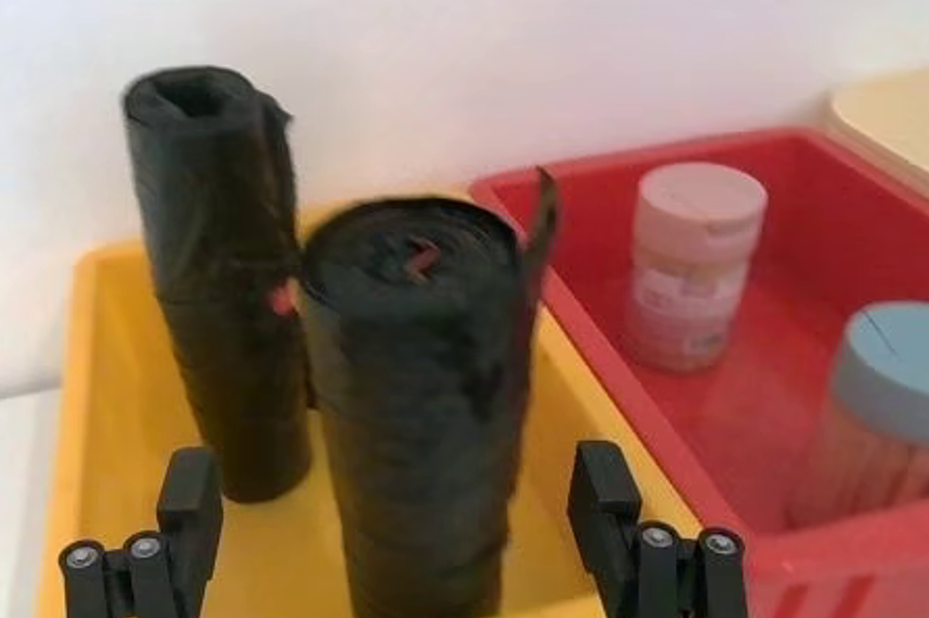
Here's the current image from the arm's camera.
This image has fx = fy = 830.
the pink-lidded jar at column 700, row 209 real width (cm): 4.9
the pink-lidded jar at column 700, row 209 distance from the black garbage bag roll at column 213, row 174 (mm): 208
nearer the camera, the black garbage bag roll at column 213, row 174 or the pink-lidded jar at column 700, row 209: black garbage bag roll
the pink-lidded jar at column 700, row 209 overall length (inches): 3.7
